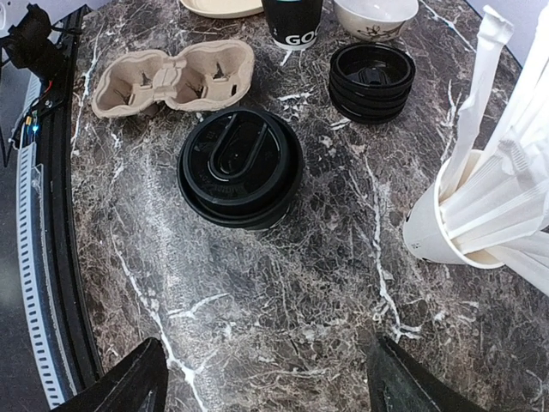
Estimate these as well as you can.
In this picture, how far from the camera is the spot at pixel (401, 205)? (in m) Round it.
0.29 meters.

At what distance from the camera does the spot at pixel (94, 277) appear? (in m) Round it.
0.30 meters.

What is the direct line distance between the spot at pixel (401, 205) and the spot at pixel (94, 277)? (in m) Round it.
0.36 meters.

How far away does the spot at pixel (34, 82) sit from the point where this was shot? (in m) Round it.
0.42 meters.

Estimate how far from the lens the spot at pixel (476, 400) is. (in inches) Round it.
9 inches.

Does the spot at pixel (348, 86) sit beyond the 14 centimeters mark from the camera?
Yes.

